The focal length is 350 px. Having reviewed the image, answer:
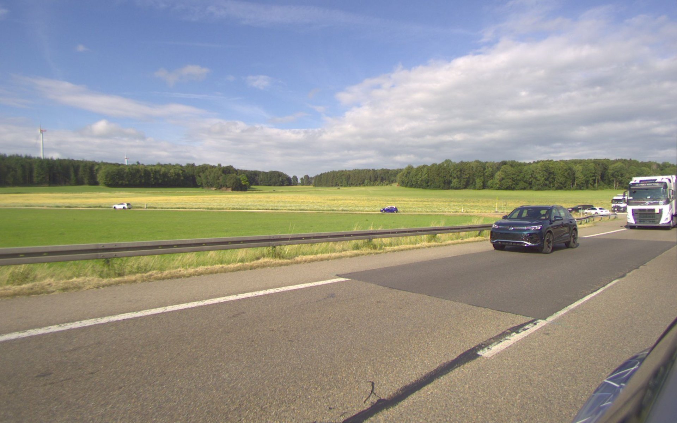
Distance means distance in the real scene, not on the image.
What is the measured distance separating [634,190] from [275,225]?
3665 cm

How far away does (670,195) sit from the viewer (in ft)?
81.0

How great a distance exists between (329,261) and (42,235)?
36.7m

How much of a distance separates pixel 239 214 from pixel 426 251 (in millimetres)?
68285

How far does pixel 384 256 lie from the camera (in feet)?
35.5

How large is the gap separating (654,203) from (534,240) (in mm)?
21367

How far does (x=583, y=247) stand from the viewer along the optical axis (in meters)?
13.0

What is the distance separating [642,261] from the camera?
9.84m

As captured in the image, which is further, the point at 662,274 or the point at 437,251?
the point at 437,251

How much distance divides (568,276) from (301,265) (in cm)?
612

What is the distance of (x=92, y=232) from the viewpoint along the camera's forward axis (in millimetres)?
36735

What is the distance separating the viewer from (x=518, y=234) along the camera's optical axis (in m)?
11.9

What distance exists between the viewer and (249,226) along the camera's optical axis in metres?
44.9

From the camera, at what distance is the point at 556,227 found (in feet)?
40.0

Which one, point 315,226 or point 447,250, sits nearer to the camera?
point 447,250

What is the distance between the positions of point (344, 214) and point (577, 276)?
68.2 m

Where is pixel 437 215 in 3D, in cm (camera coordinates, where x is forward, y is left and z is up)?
(7142, -2104, -157)

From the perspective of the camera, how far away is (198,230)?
131 feet

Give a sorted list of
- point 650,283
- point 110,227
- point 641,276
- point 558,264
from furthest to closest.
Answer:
point 110,227 → point 558,264 → point 641,276 → point 650,283

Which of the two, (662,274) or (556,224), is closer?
(662,274)

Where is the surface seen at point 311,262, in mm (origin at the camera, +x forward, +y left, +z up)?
(9645, 615, -1469)

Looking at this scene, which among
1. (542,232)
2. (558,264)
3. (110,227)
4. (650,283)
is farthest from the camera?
(110,227)

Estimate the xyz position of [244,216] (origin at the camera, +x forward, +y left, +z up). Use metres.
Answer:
(69.01, 17.59, -1.64)
